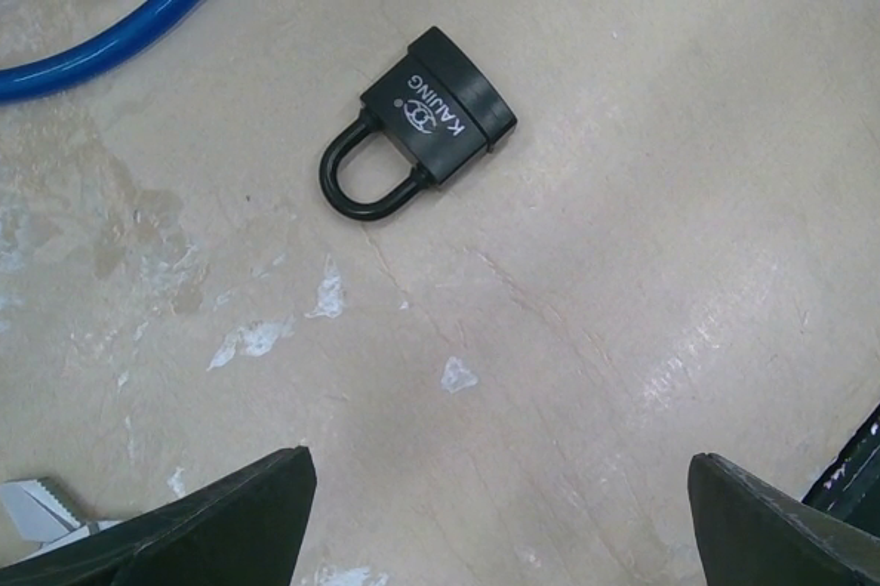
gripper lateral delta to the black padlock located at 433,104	Left by 1.4 inches.
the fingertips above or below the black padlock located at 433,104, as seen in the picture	Below.
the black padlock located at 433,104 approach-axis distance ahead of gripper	7.4 inches.
